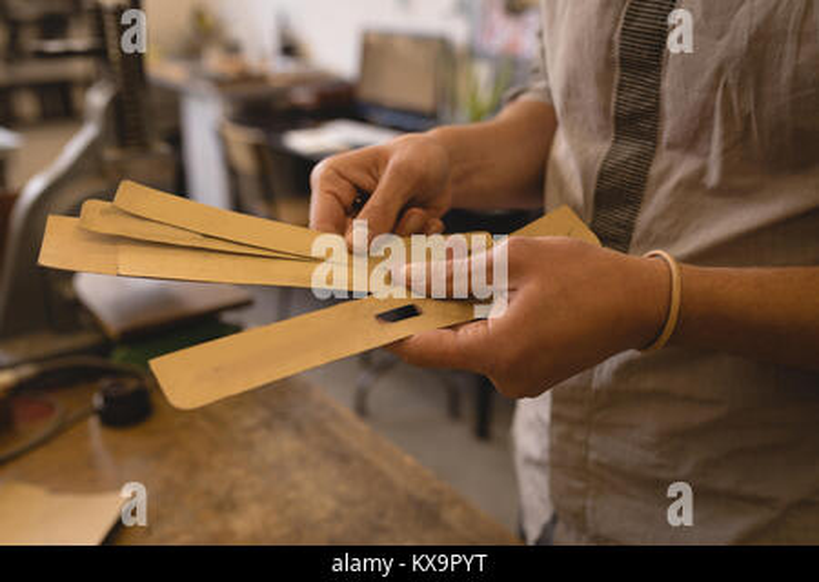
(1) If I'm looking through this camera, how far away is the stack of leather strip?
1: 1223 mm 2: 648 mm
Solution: 2: 648 mm
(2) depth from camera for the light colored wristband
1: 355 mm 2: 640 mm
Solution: 2: 640 mm
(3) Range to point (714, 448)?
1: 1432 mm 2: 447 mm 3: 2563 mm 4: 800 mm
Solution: 4: 800 mm
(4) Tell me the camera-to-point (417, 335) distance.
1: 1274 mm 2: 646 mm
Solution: 2: 646 mm
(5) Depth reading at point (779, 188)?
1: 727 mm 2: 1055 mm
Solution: 1: 727 mm
